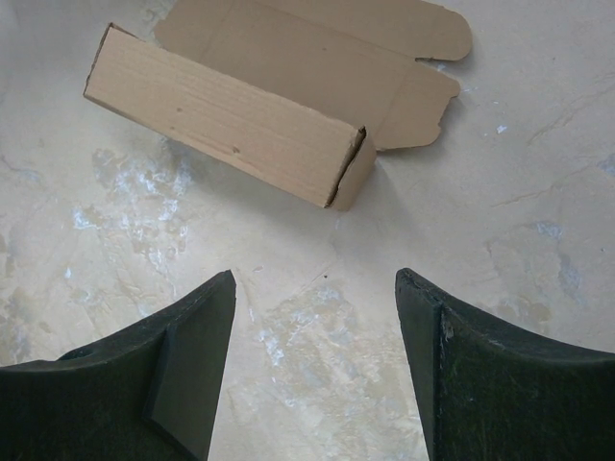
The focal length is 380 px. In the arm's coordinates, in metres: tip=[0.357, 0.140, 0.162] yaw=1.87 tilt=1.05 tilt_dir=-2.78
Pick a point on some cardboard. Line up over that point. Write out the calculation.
Cardboard: pixel (319, 157)
Spot straight below the gripper: (333, 285)
Gap right in the picture ~ -0.002 m
Gap up in the picture ~ 0.069 m
Picture right, in the arm's axes = (cos(yaw), sin(yaw)) = (cos(1.87), sin(1.87)) = (-0.295, 0.956)
Picture up, in the arm's axes = (-sin(yaw), cos(yaw)) = (-0.956, -0.295)
Move = gap right * picture right + gap up * picture up = -0.002 * (-0.295, 0.956) + 0.069 * (-0.956, -0.295) = (-0.065, -0.022) m
New position = tip + move = (0.357, 0.140) + (-0.065, -0.022) = (0.292, 0.118) m
Distance to move = sqrt((-0.065)**2 + (-0.022)**2) = 0.069 m
Lined up to begin with (within 0.02 m)? 0.069 >= 0.02, so no
